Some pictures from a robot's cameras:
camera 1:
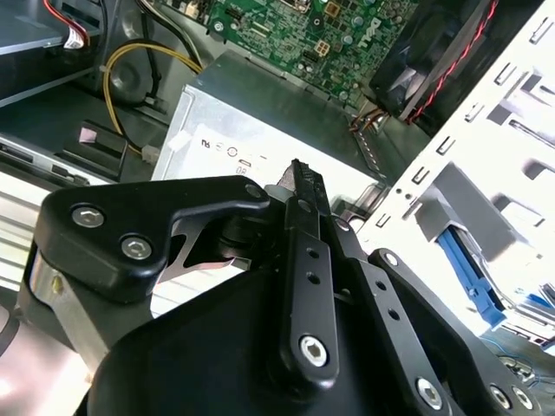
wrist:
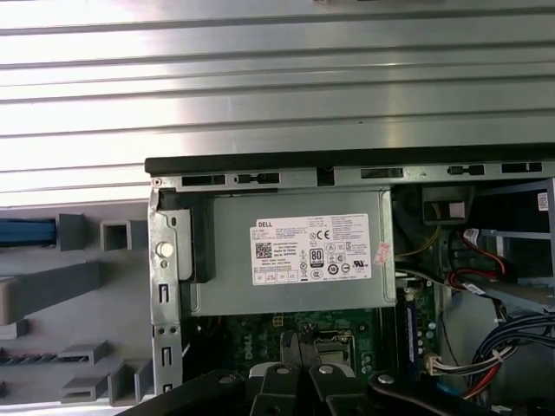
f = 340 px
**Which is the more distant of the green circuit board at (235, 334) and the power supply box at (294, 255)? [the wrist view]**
green circuit board

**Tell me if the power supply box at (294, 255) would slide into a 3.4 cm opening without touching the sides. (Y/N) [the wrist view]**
N

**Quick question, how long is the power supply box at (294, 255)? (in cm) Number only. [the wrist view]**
10.7

